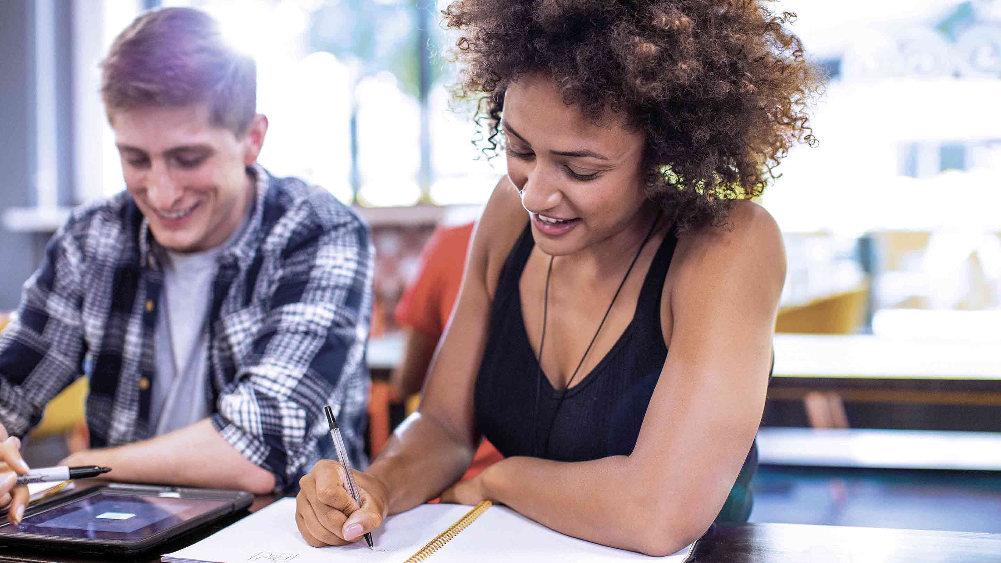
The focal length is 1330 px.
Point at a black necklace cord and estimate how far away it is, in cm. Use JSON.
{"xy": [588, 345], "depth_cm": 143.0}
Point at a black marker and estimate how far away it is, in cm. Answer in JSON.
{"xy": [60, 474], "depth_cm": 135.5}
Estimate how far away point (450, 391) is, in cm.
150.4
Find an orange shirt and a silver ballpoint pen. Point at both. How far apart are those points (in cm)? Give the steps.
Orange shirt: pixel (440, 302), depth ≈ 209.1 cm
Silver ballpoint pen: pixel (344, 463), depth ≈ 125.3 cm
Gap in the image plane ≈ 14.8 cm
Depth gap = 209.1 - 125.3 = 83.8 cm
Distance = √(gap in the image plane² + depth gap²) = √(14.8² + 83.8²) = 85.1 cm
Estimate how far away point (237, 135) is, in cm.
168.4
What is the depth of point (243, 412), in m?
1.53
